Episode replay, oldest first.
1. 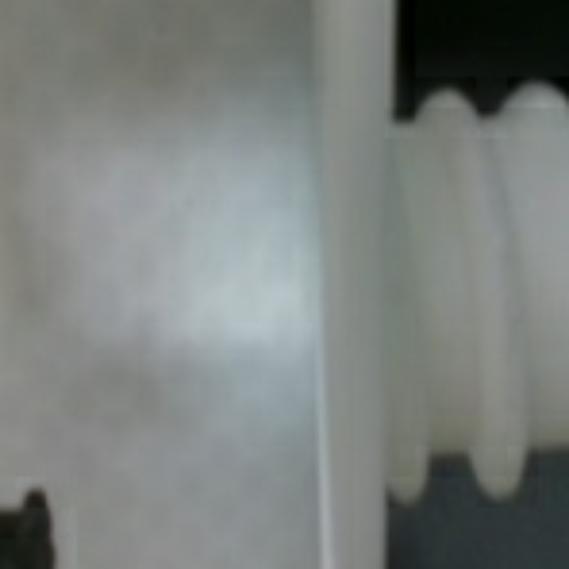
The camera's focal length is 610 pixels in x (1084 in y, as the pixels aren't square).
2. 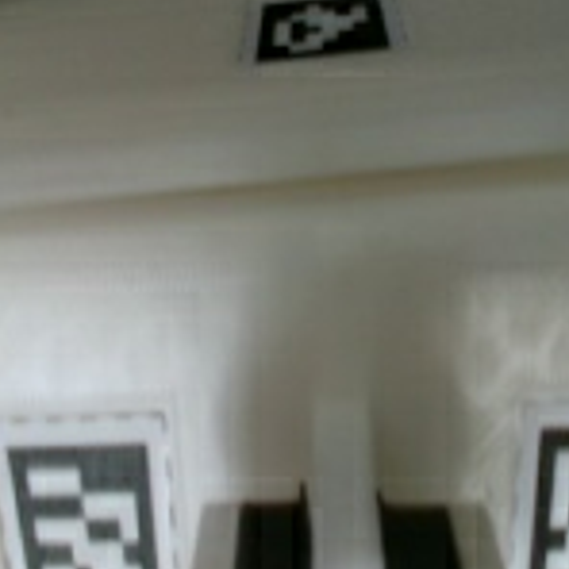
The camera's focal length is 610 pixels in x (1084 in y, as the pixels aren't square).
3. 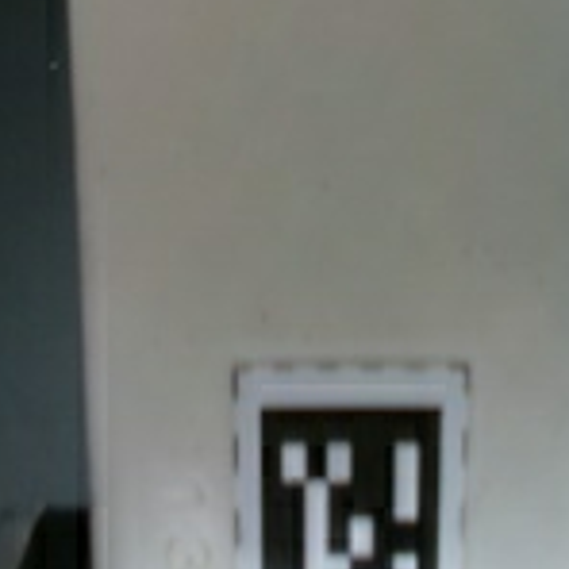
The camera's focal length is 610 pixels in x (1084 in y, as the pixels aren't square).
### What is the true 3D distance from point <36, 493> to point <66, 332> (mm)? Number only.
48

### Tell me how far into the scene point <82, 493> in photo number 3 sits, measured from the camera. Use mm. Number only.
275

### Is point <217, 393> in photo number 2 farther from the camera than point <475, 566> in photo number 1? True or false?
false

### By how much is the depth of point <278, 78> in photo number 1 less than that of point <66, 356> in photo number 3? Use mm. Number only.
172

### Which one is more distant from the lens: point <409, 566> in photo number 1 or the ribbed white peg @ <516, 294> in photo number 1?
point <409, 566> in photo number 1

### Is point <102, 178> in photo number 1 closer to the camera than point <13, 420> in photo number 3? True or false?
true

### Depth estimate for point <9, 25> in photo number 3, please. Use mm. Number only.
232

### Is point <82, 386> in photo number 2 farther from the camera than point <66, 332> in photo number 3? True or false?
false

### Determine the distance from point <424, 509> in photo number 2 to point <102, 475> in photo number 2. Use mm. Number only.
44

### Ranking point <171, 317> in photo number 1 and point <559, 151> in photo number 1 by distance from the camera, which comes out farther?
point <171, 317> in photo number 1

